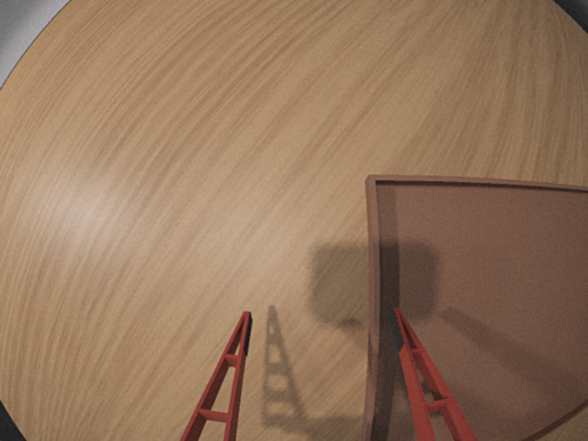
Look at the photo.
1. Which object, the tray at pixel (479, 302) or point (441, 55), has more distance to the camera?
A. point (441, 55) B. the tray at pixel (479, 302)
A
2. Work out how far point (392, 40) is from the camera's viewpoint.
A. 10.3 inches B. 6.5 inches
B
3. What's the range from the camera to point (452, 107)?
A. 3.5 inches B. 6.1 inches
B
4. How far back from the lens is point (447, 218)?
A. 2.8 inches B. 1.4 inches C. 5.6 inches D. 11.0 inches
C
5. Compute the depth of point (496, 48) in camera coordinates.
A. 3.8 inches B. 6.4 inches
B
